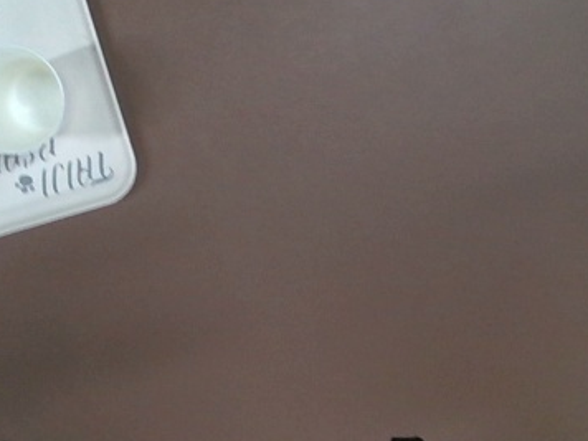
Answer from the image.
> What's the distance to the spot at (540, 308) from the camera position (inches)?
roughly 23.4 inches
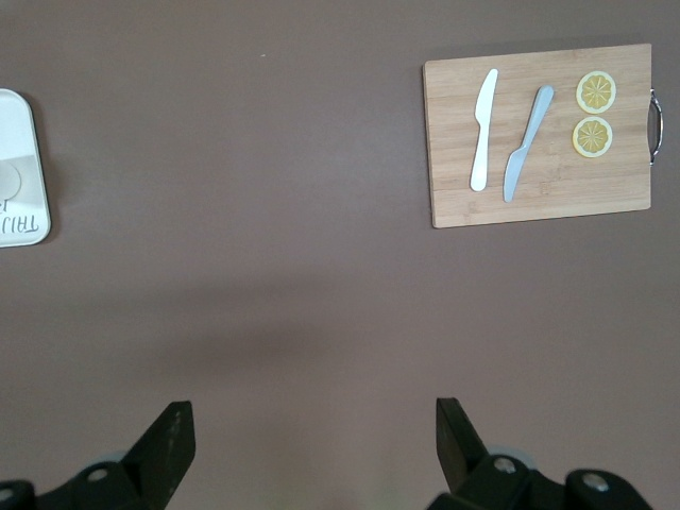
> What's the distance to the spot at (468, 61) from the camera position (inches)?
roughly 22.8 inches
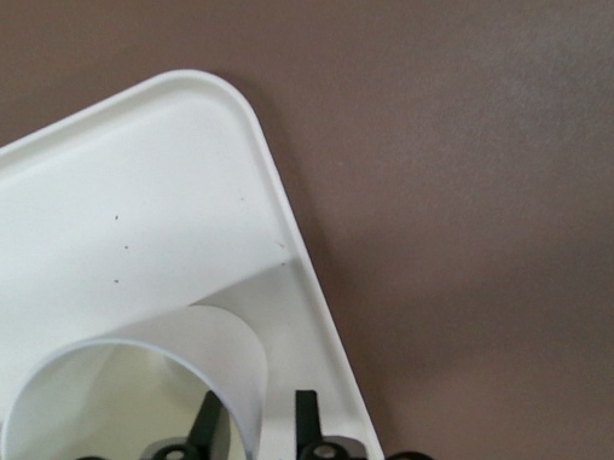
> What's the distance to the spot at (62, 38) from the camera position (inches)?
roughly 8.3 inches
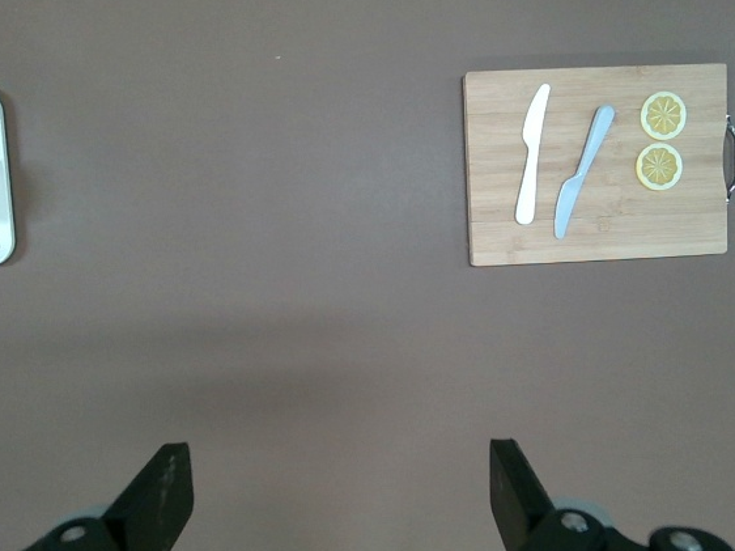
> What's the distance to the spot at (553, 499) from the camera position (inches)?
roughly 26.2 inches
